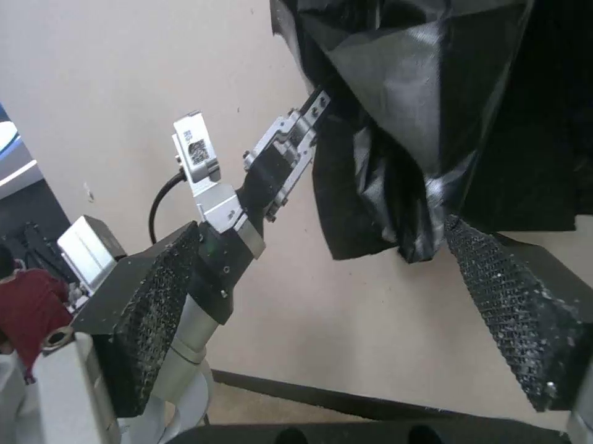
<question>Could you estimate how far the spot at 346,409 is from the camera?</question>
<answer>About 31.6 in</answer>
<question>So how far away from us is the spot at 516,411 in this picture?</question>
<answer>About 20.7 in</answer>
<question>hey which is further back, the spot at 337,407 or the spot at 306,183</question>
<answer>The spot at 337,407</answer>
<question>How far is it from the spot at 306,183 over to the spot at 337,407?</question>
<answer>About 19.8 in</answer>
<question>How far is the spot at 516,411 to the spot at 346,409?</question>
<answer>About 15.7 in</answer>
